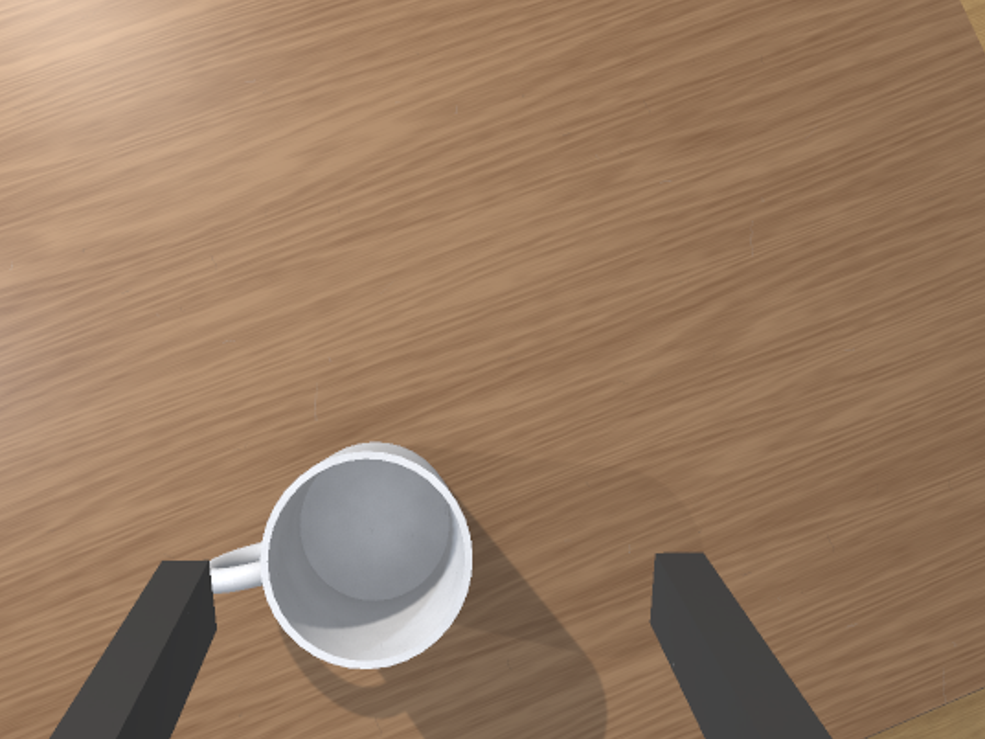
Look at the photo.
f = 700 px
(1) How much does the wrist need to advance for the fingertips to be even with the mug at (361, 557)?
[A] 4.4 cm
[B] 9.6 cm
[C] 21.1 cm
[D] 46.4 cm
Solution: C
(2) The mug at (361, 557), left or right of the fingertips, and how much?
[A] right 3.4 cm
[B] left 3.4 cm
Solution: B
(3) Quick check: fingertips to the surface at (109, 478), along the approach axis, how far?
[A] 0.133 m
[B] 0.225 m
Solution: B
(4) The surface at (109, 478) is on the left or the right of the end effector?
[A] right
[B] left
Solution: B
